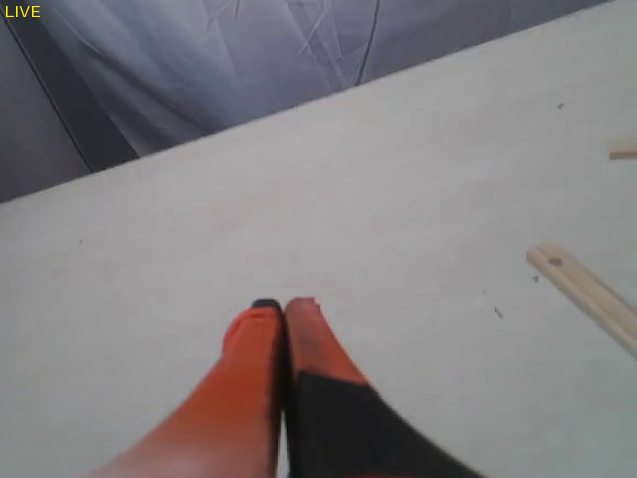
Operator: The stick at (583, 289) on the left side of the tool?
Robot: no
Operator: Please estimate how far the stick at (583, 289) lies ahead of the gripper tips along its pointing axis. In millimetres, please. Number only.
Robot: 189
